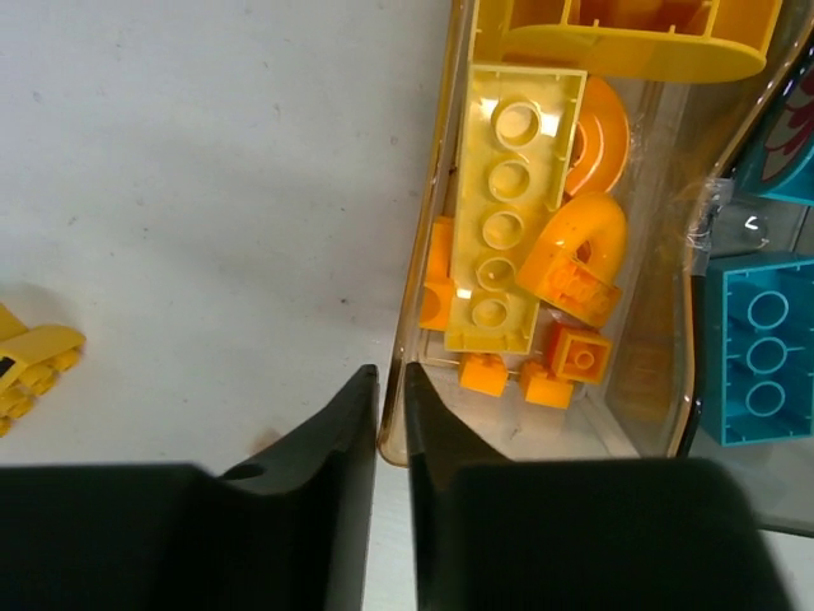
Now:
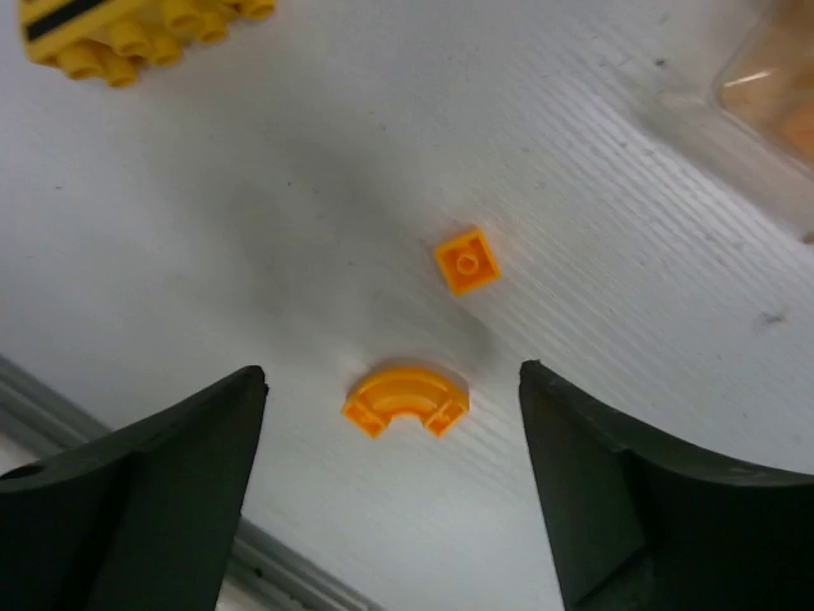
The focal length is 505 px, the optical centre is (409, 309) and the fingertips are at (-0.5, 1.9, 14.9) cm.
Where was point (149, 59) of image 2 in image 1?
[12, 417]
